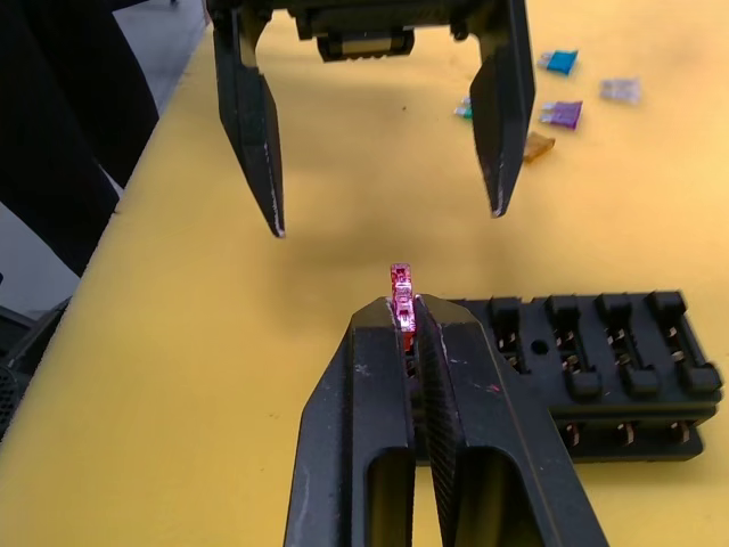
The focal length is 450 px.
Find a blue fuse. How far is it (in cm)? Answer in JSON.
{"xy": [558, 62], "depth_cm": 24.8}
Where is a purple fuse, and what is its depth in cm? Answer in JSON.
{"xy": [563, 114], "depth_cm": 22.1}
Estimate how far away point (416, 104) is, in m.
0.24
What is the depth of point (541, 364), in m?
0.12
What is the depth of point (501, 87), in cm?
14.1
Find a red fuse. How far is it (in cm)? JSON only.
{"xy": [403, 304], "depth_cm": 10.1}
